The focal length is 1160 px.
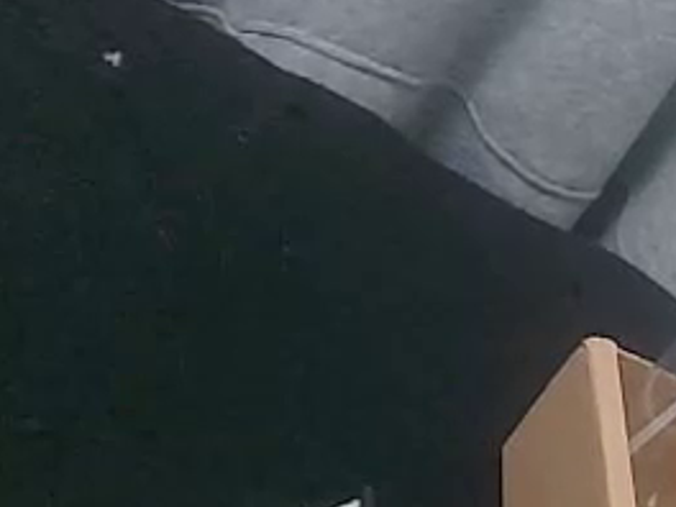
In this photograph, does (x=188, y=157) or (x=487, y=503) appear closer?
(x=487, y=503)

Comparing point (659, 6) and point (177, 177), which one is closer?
point (177, 177)

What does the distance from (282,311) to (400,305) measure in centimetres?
4.8

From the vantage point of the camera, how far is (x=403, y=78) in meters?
0.678

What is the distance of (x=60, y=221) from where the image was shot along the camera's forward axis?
0.351m

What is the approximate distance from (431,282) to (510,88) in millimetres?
297

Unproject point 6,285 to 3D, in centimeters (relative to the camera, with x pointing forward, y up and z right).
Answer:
(32.0, -0.9, -8.6)

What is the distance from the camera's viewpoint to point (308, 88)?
48.4 centimetres

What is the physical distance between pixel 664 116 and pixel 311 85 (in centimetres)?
28.6

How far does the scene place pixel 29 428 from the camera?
286 millimetres

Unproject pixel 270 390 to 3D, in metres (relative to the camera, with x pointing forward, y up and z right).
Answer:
(0.331, -0.039, -0.019)

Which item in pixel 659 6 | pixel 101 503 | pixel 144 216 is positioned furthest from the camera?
pixel 659 6

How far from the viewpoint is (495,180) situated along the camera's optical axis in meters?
0.704

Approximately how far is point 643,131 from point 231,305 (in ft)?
1.352

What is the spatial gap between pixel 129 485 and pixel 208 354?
5.7 centimetres

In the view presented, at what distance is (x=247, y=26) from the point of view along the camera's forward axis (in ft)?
2.295

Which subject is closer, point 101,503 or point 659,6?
point 101,503

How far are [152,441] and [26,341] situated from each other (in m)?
0.041

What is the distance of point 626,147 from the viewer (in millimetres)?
685

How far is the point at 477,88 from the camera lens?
0.687 meters

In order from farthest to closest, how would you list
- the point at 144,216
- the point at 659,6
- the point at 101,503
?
the point at 659,6
the point at 144,216
the point at 101,503

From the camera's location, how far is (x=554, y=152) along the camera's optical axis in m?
0.688

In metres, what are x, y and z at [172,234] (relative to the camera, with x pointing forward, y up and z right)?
(0.369, 0.006, -0.050)
